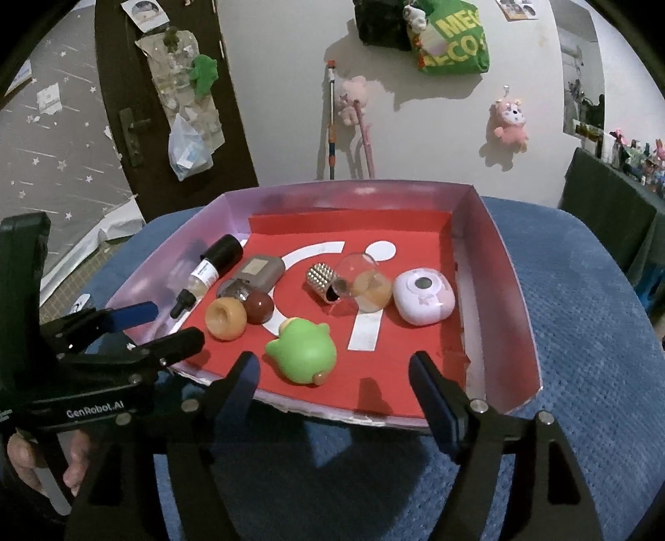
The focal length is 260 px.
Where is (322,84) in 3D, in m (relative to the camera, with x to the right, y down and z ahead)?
(-0.052, -1.014, 0.966)

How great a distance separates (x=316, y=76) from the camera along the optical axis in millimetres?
939

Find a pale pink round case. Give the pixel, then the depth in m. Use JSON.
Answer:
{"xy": [423, 295], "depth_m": 0.175}

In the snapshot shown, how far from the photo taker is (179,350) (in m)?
0.132

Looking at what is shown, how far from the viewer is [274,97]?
42.03 inches

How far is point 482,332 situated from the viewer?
165 mm

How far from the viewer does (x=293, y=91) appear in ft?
3.363

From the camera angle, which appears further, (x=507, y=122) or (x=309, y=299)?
(x=507, y=122)

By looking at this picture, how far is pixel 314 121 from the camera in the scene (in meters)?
1.130

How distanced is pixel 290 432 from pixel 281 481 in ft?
0.113

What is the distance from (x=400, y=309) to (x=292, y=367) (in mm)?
88

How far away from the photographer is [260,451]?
0.135m

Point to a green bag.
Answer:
(452,37)

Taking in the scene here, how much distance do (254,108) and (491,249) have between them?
1.506 meters

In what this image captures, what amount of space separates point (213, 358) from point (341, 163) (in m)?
1.303

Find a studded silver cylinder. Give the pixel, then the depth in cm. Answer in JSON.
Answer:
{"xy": [323, 281], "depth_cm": 21.2}

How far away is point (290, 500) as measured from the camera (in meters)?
0.110

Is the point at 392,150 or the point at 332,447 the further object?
the point at 392,150

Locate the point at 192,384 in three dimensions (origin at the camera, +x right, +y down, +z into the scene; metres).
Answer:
(-0.117, 0.079, 0.178)

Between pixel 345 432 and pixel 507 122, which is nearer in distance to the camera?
pixel 345 432

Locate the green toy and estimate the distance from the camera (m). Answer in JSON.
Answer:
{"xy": [301, 352], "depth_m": 0.152}
